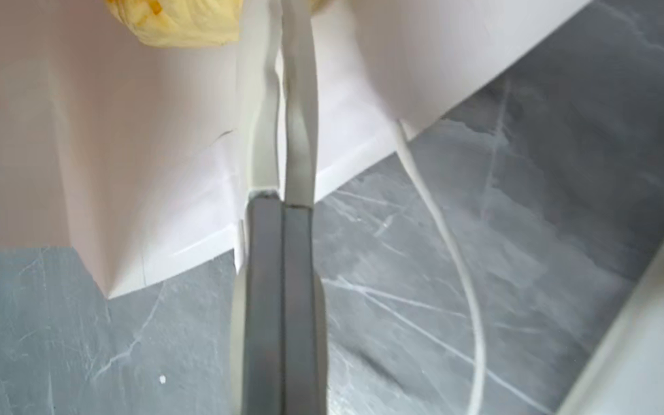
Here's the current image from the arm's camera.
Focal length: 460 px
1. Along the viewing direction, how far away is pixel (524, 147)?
About 176 millimeters.
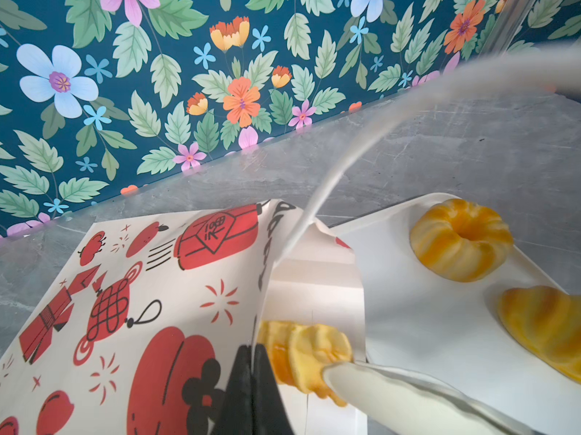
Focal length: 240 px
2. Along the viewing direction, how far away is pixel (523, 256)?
About 322 millimeters.
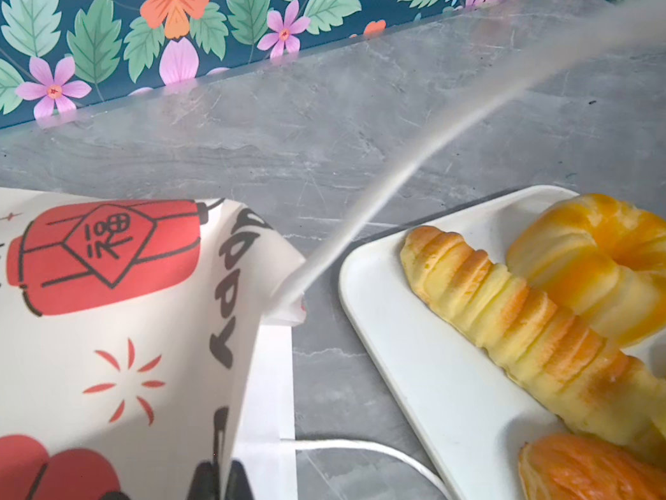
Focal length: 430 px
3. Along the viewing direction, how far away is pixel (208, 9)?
About 384 millimeters.
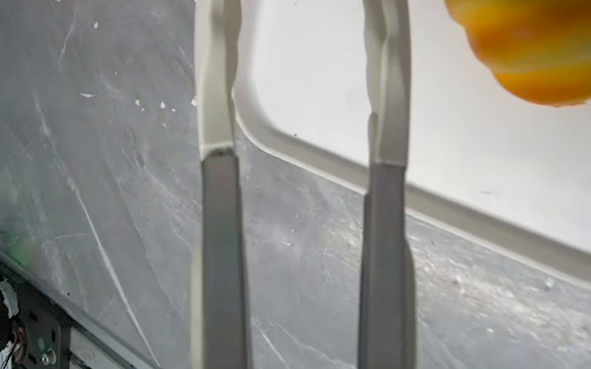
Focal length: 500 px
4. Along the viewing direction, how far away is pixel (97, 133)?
About 387 millimeters.
